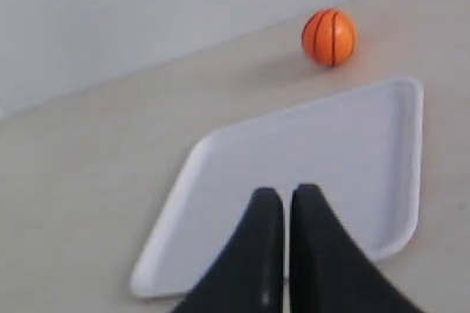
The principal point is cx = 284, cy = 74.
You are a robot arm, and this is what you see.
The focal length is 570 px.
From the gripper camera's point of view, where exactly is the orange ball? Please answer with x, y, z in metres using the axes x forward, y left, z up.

0.584, -0.045, 0.042

